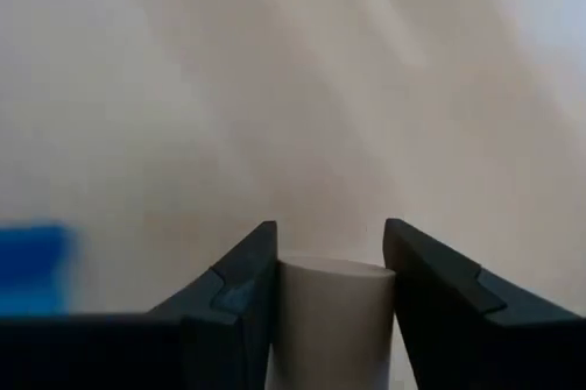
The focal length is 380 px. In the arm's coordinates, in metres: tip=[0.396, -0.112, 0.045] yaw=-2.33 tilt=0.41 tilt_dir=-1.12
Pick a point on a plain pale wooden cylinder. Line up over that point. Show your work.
Plain pale wooden cylinder: at (334, 320)
Where the gripper would land: (327, 245)
Error right in the picture: about -0.005 m
Error up in the picture: about -0.012 m
Picture right, in the arm's axes = (cos(yaw), sin(yaw)) = (cos(-2.33), sin(-2.33)) = (-0.688, -0.725)
Picture up, in the arm's axes = (-sin(yaw), cos(yaw)) = (0.725, -0.688)
Move = error right * picture right + error up * picture up = -0.005 * (-0.688, -0.725) + (-0.012) * (0.725, -0.688) = (-0.005, 0.012) m
Target = tip + move = (0.396, -0.112) + (-0.005, 0.012) = (0.391, -0.100) m
Length of the move = sqrt((-0.005)^2 + 0.012^2) = 0.013 m
Lined up before moving (within 0.02 m)? 0.013 < 0.02, so yes
